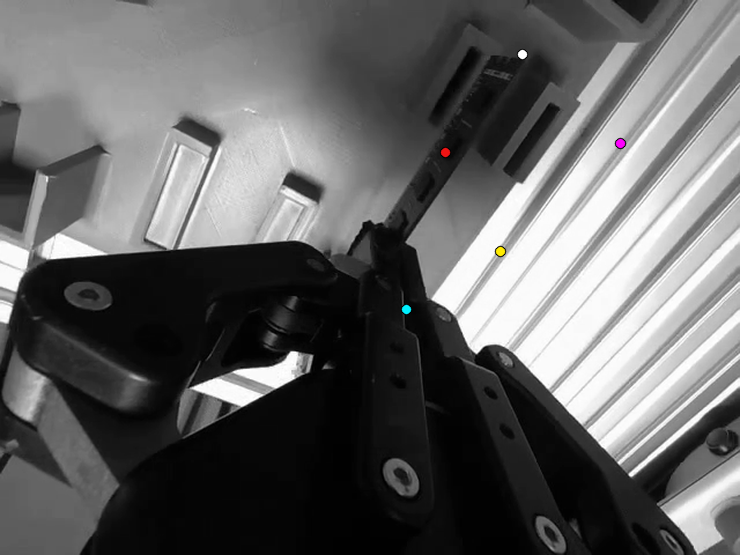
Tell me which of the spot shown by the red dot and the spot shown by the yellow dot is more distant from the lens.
The spot shown by the yellow dot.

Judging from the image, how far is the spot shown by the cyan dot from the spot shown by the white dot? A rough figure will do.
Roughly 119 mm.

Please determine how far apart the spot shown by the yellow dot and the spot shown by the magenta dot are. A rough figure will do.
Roughly 70 mm.

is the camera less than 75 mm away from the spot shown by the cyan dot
No.

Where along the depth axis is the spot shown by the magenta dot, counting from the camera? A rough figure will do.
Roughly 201 mm.

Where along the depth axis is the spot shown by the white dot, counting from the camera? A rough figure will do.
Roughly 175 mm.

